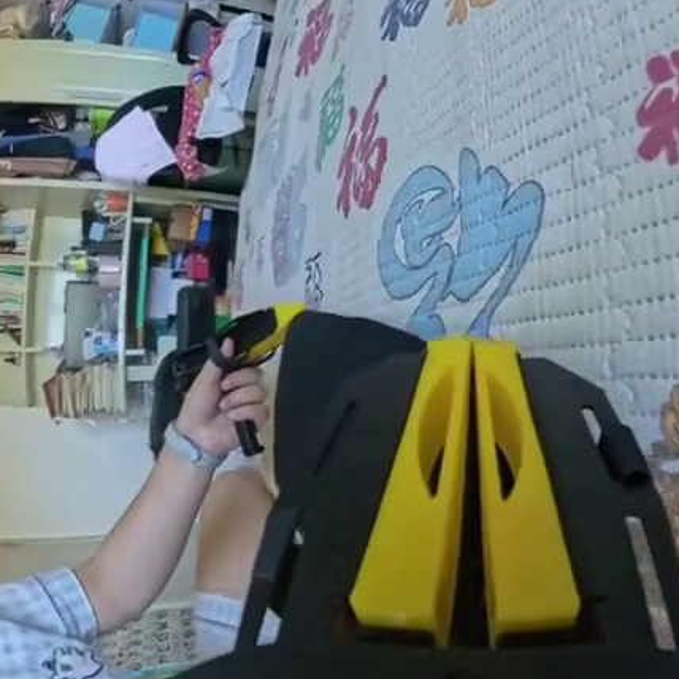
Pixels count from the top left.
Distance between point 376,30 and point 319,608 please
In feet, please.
I'd say 1.5 ft.

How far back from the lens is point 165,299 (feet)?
Roughly 9.0 ft.

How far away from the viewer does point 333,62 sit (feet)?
About 1.6 ft from the camera.

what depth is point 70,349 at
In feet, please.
It's 8.7 ft away.

